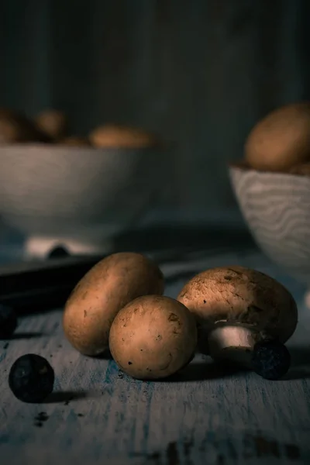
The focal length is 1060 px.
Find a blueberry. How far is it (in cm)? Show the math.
Pixel: (31, 378)
Endpoints: (30, 353), (32, 402)
Size in the image = sqrt((32 - 30)^2 + (402 - 353)^2) = 49 px
Real size: about 1.6 cm
Distance = focal length * real size / size in the image = 1060 * 1.6 / 49 = 34.6 cm
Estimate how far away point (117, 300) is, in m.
0.388
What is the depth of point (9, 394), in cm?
35.5
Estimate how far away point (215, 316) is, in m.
0.378
